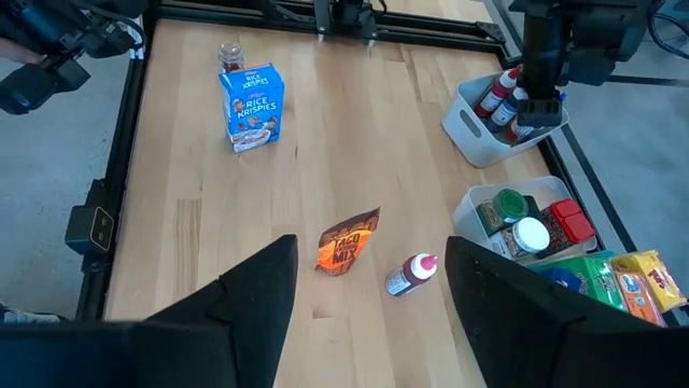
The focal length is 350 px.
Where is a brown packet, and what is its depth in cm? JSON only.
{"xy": [342, 240], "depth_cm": 41.2}
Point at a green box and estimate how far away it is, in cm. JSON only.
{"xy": [589, 265], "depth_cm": 42.1}
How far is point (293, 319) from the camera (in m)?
0.44
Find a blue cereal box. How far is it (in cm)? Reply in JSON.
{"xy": [252, 85], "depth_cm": 43.9}
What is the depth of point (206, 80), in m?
0.59
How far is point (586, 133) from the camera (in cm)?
214.0
